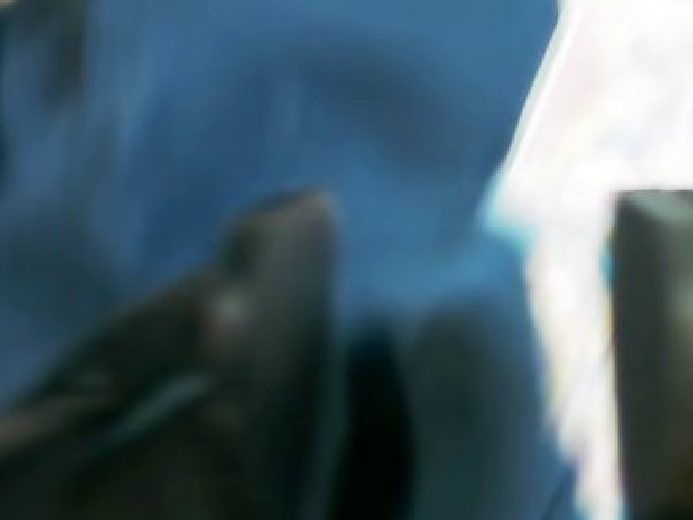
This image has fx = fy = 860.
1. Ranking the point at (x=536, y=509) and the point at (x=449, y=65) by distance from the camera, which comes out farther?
the point at (x=449, y=65)
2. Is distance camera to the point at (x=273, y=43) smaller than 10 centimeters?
no
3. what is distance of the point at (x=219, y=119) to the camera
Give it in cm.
approx. 26.1 centimeters
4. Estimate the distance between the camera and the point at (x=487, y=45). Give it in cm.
approx. 25.3 centimeters
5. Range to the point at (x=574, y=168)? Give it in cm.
approx. 24.6 centimeters
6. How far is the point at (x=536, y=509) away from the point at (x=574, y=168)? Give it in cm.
approx. 9.9 centimeters
